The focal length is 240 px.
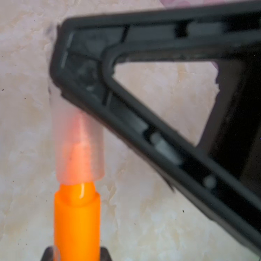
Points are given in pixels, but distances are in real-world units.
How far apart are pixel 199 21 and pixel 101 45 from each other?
0.96 inches

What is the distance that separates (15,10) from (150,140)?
0.38 meters

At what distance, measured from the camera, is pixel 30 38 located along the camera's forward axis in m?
0.34

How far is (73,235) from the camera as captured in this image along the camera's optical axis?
0.222ft

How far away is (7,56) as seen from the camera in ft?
0.98

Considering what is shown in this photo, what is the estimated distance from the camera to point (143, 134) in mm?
65

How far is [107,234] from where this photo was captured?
27.8cm

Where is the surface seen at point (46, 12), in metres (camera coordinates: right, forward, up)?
(-0.145, 0.380, 0.190)

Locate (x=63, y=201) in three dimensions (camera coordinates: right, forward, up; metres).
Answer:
(-0.020, 0.068, -0.020)

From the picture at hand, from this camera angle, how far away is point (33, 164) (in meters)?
0.26

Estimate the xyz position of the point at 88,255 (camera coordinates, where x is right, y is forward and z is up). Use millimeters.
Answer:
(-13, 70, -35)

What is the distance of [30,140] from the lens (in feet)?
0.88

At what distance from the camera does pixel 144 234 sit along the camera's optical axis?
1.008ft

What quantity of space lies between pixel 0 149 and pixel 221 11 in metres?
0.25

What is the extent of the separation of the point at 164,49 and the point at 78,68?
22 millimetres

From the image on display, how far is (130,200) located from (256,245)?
262 millimetres

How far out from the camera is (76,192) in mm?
68
